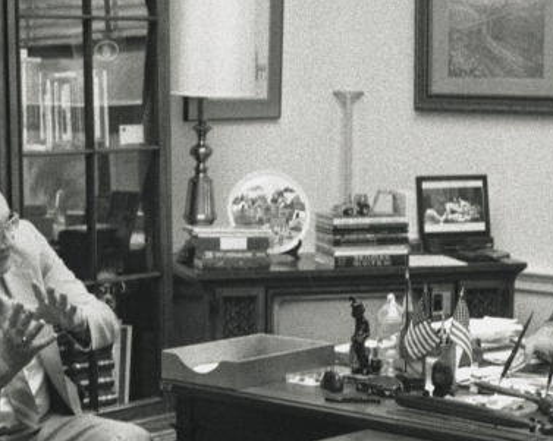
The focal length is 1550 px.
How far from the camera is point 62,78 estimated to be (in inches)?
208

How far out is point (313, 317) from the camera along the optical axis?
18.0 ft

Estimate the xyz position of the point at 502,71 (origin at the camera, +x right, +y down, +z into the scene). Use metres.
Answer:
(0.84, -0.56, 5.82)

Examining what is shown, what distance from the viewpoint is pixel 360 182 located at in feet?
20.2

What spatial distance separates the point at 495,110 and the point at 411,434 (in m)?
2.74

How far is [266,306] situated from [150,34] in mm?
1040

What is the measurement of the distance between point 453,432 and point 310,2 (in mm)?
3205

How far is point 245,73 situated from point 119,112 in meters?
0.47

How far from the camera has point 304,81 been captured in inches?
242

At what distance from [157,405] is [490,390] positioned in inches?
92.1

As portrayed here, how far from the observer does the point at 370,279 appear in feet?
18.1

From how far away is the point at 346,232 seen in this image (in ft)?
18.1

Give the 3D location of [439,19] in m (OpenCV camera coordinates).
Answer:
(0.62, -0.76, 5.94)

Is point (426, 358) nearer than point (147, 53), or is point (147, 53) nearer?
point (426, 358)

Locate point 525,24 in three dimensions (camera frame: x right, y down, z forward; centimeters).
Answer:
(92, -72, 575)

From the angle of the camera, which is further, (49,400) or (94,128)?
(94,128)

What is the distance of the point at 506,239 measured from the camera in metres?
5.89

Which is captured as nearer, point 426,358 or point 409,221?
point 426,358

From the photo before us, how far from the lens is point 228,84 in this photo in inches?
218

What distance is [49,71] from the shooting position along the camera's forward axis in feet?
17.2

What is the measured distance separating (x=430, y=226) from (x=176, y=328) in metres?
1.02
